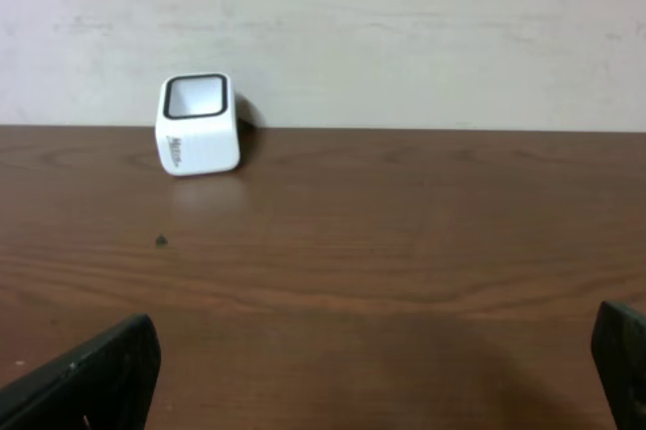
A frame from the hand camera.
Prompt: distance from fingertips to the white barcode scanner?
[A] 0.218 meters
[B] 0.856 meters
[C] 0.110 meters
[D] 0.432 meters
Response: D

